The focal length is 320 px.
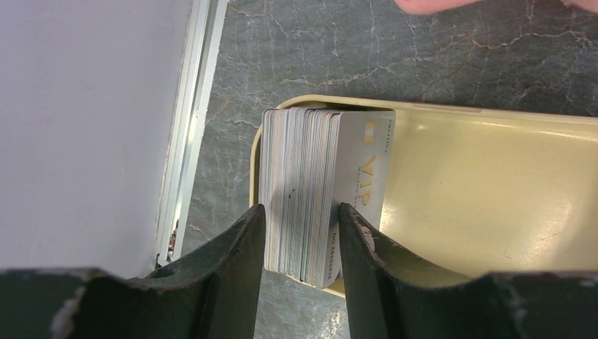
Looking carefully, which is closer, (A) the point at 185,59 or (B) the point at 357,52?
(B) the point at 357,52

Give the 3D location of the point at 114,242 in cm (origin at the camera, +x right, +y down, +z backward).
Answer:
(-19.2, 7.5, -32.8)

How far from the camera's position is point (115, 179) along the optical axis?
301mm

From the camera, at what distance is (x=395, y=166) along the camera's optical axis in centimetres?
17.7

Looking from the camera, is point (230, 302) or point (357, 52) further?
point (357, 52)

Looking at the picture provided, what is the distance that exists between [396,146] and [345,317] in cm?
12.6

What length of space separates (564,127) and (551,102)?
13 mm

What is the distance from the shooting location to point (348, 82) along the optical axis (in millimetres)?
186

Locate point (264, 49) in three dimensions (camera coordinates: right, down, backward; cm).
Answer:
(-2.2, -7.9, -20.8)

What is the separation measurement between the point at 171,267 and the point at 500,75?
16.3 cm

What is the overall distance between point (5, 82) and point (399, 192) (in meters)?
0.25

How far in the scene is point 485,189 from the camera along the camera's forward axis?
158 millimetres

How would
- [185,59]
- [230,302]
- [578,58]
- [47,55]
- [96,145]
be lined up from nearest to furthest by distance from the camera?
1. [230,302]
2. [578,58]
3. [47,55]
4. [96,145]
5. [185,59]

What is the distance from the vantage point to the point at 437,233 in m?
0.17

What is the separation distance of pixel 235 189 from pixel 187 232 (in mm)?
75

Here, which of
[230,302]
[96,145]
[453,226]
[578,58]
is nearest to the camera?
[230,302]

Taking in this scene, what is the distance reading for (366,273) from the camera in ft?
0.26

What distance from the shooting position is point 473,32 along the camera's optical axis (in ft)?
0.50

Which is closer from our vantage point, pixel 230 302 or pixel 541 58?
pixel 230 302

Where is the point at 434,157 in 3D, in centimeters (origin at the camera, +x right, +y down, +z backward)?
(7.3, -0.6, -16.7)

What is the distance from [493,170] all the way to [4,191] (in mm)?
310

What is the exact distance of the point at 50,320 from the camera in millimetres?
31

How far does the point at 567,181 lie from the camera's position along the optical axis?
0.463ft
